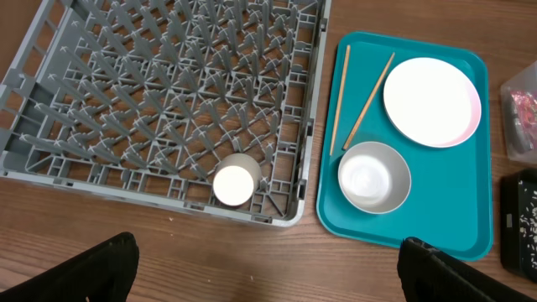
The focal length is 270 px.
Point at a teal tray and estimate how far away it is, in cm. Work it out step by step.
Location: (445, 214)
Opposite edges: (325, 133), (490, 157)
Span in the image = sqrt((490 - 325)^2 + (157 - 133)^2) = 167 px
Actual span: about 30.5 cm
Depth = focal length * actual span / span in the image = 270 * 30.5 / 167 = 49.3 cm
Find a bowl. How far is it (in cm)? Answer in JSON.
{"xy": [373, 171], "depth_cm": 48.7}
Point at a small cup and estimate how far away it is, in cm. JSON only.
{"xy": [237, 177], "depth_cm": 37.4}
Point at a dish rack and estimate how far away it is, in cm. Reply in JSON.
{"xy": [153, 86], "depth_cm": 51.5}
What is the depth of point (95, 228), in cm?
45.8
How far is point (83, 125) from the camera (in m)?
0.497
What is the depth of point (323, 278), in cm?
44.6
